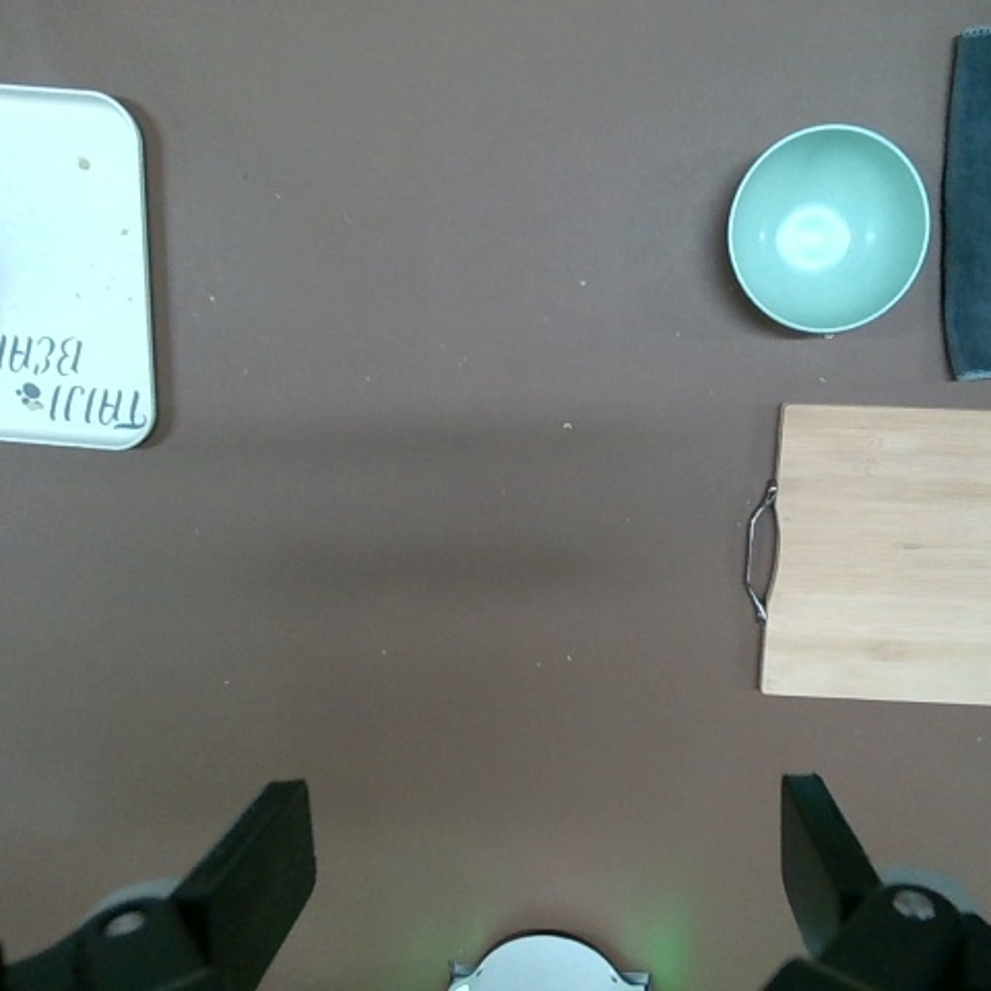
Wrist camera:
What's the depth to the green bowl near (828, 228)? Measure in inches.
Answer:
22.6
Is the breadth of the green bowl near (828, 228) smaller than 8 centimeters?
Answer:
no
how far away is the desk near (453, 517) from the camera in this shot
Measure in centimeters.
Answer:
64.3
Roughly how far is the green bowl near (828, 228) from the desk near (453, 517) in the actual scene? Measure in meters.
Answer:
0.359
